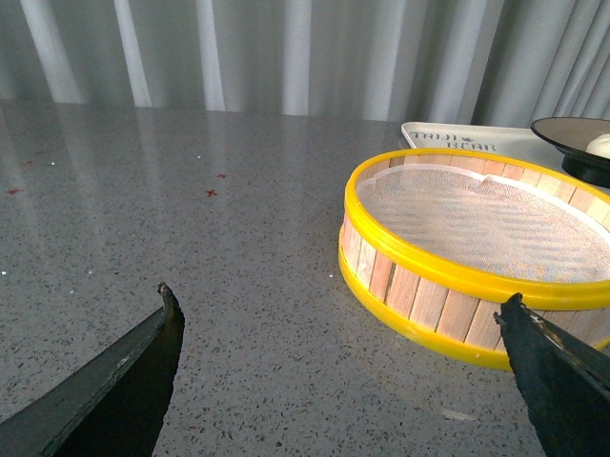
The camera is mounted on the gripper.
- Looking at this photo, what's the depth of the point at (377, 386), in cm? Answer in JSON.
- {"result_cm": 22.4}
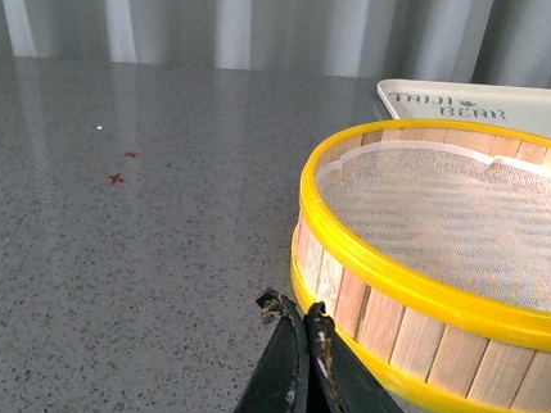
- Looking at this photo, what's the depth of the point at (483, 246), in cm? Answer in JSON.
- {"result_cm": 31.6}
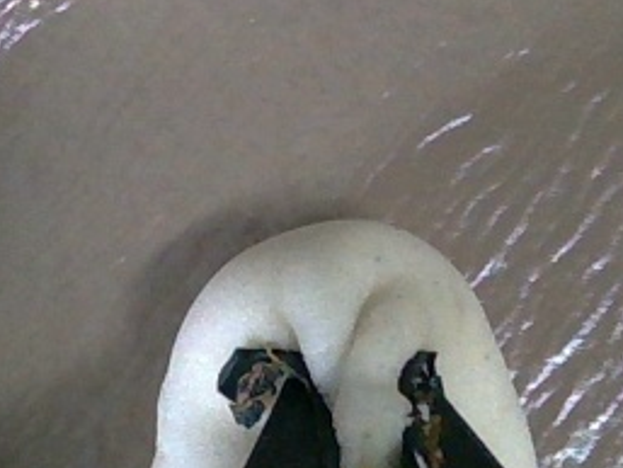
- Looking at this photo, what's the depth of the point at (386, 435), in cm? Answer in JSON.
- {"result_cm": 8.5}
